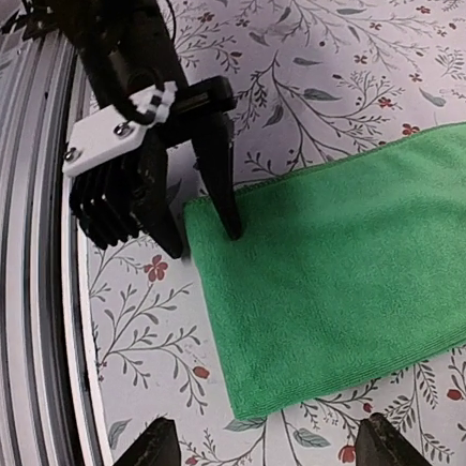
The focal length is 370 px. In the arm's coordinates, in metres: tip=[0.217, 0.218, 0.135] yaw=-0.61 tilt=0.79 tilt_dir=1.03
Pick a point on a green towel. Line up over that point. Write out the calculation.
Green towel: at (376, 259)
Spot straight below the gripper: (280, 402)
Gap right in the image ≈ 0.064 m
Gap up in the image ≈ 0.086 m
Image right, in the arm's axes = (cos(yaw), sin(yaw)) = (cos(-0.61), sin(-0.61)) = (0.820, -0.573)
Image up, in the arm's axes = (-sin(yaw), cos(yaw)) = (0.573, 0.820)
Move = gap right × image right + gap up × image up = 0.064 × (0.820, -0.573) + 0.086 × (0.573, 0.820) = (0.102, 0.034) m
New position = tip + move = (0.217, 0.218) + (0.102, 0.034) = (0.319, 0.252) m
Distance to move = √(0.102² + 0.034²) = 0.108 m
Lined up already (within 0.02 m)? 0.108 ≥ 0.02, so no
